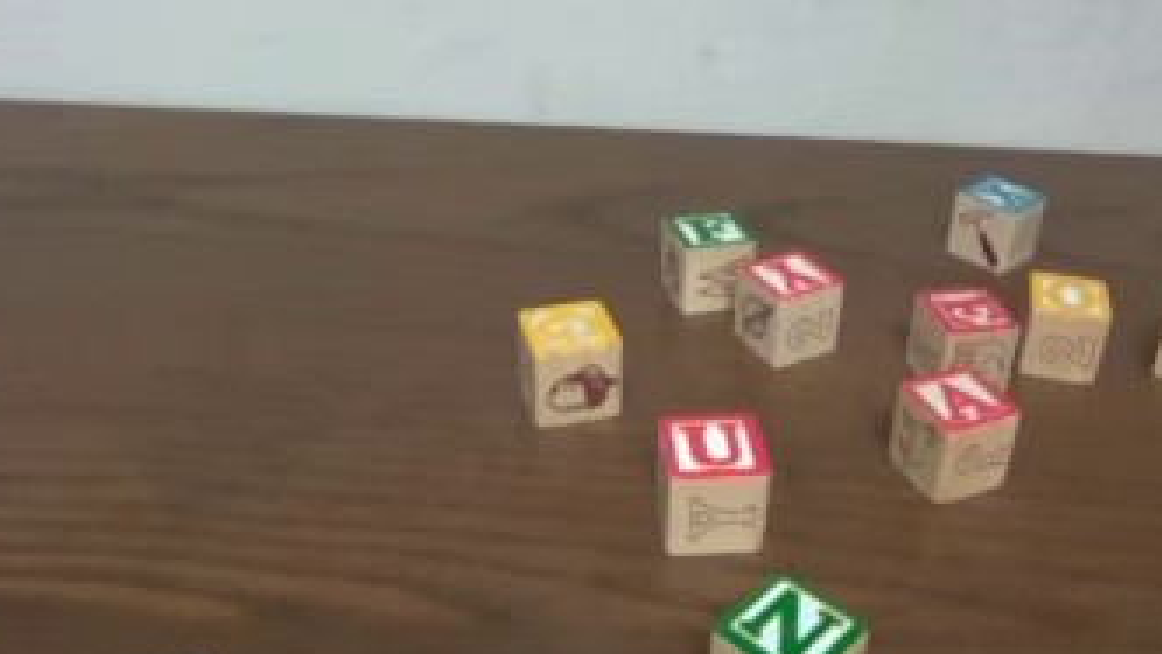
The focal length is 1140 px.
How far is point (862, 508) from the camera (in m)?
0.366
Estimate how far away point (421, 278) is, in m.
0.469
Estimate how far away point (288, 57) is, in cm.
59.9
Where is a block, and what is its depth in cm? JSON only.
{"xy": [785, 638], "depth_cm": 27.9}
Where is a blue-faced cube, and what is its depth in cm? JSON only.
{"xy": [995, 204], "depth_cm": 49.8}
